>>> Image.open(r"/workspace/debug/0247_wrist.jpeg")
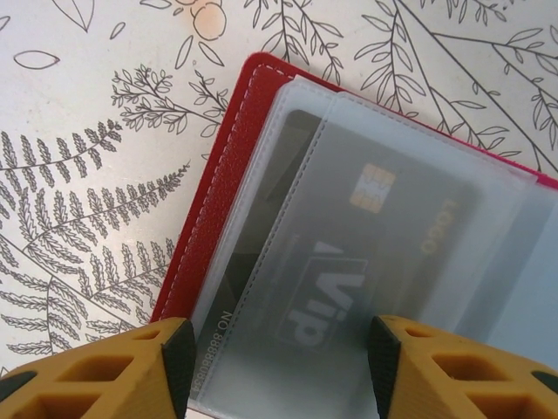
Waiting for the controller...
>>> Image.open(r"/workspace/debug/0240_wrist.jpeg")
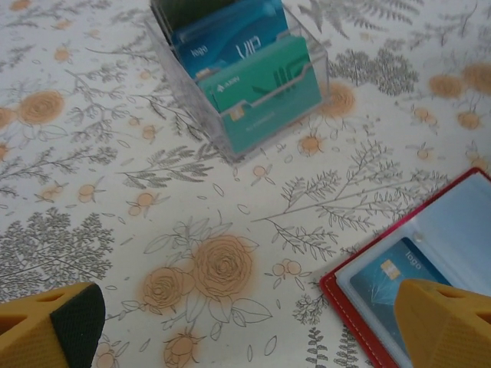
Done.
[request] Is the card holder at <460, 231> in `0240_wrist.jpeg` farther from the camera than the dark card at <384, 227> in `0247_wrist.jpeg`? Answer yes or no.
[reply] yes
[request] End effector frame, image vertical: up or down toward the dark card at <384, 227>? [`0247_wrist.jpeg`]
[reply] up
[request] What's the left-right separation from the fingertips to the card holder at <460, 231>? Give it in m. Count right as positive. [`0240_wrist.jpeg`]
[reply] 0.148
